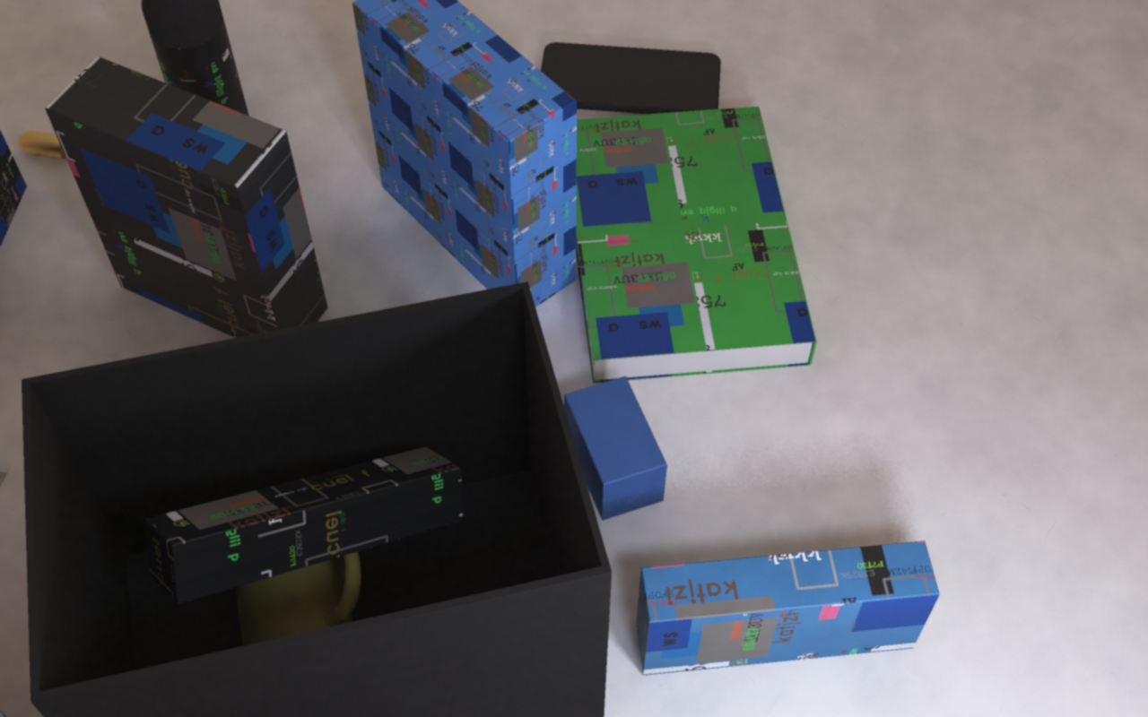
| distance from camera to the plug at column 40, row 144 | 47.1in |
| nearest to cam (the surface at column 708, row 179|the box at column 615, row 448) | the box at column 615, row 448 |
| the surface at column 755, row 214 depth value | 44.7in |
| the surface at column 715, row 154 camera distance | 46.2in |
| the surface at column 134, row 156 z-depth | 37.8in |
